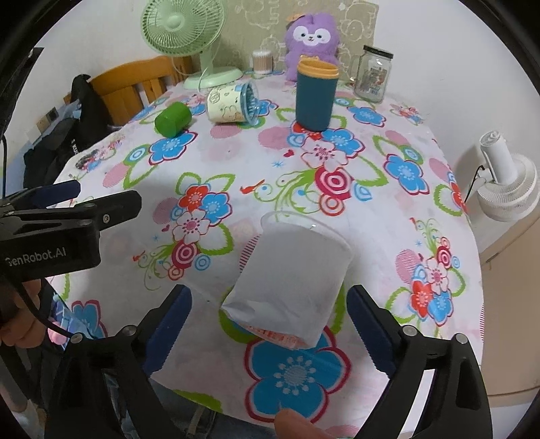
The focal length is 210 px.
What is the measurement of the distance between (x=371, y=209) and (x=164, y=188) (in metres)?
0.255

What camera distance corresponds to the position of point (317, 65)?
0.760 ft

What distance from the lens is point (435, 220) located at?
206 millimetres

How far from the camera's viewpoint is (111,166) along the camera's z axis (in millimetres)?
281

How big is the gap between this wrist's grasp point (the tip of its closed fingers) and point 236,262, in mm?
66

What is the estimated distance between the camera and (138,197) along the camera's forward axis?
4.74 inches

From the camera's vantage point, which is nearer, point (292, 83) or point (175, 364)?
point (175, 364)

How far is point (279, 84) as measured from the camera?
423 mm

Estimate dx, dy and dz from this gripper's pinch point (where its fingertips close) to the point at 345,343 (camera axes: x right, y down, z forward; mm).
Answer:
(62, 57, 16)

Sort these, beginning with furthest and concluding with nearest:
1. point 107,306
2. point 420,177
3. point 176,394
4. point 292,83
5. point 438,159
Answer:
1. point 292,83
2. point 438,159
3. point 420,177
4. point 107,306
5. point 176,394

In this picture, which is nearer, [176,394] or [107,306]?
[176,394]

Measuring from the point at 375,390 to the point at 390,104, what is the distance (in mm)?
579

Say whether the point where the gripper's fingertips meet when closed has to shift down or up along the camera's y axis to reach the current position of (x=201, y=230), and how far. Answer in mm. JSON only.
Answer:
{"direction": "up", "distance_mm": 37}

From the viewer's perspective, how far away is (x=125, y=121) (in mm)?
731

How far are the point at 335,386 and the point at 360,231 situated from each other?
0.151 m

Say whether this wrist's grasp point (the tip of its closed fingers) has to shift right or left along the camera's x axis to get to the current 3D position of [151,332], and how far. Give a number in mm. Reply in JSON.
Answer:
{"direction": "left", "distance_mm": 49}

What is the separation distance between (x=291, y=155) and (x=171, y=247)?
7.40 inches

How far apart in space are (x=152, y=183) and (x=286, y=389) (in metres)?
0.284

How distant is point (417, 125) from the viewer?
342mm

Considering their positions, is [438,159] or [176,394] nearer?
[176,394]

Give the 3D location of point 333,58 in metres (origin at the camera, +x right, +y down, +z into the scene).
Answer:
(0.162, -0.427, 0.367)

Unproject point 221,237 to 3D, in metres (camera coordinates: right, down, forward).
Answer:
(-0.047, 0.006, 0.202)

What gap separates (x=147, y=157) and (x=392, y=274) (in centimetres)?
37.3

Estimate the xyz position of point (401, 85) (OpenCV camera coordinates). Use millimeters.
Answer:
(393, -429, 406)

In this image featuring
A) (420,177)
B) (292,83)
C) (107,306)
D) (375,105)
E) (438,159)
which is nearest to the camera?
(107,306)

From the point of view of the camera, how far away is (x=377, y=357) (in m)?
0.069

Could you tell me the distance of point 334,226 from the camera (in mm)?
204
